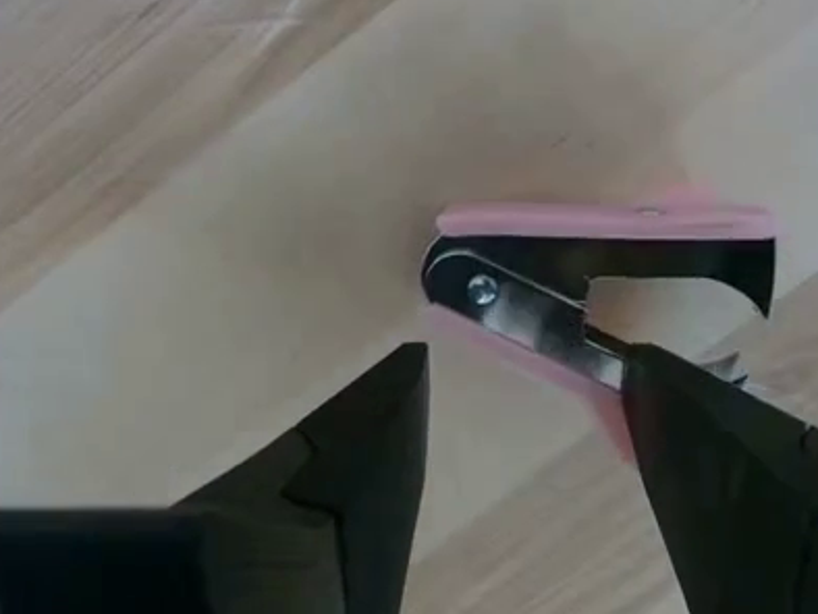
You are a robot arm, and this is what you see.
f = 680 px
tool-frame move to the pink staple remover near (520, 254): Left by 0 cm; up by 2 cm; forward by 0 cm
